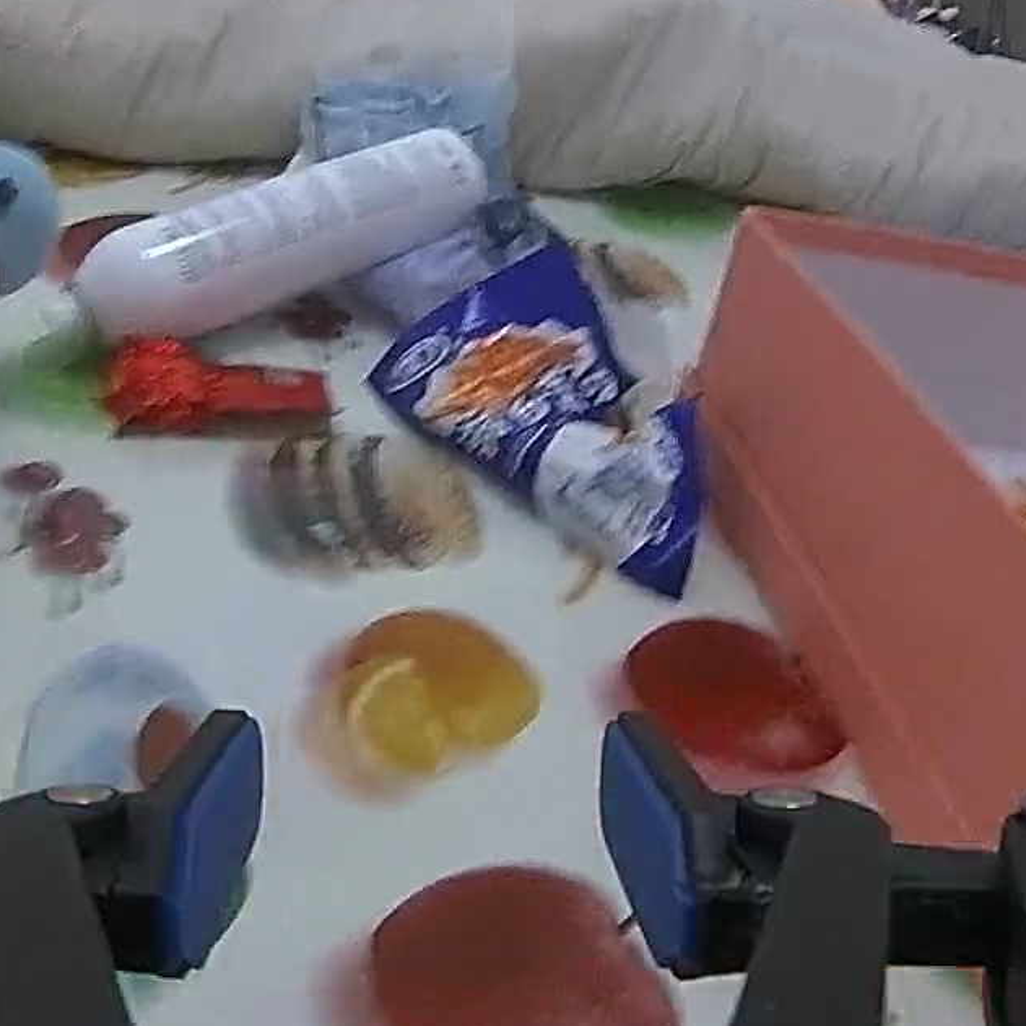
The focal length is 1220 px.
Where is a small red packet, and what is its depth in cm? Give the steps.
Position in the image: (202, 389)
Edge pixels: (99, 386), (327, 386)
Span in the image = 327 − 99 = 228 px
Real span ≈ 10.1 cm
Depth = focal length × real span ÷ span in the image = 1220 × 10.1 ÷ 228 = 54.0 cm
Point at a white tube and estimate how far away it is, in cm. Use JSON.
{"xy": [283, 234], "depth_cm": 54.9}
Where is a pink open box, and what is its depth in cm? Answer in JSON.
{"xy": [844, 478], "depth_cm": 43.2}
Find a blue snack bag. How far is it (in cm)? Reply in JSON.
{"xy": [552, 413], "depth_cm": 51.1}
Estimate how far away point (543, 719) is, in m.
0.40
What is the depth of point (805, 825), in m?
0.10
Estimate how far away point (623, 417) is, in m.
0.53
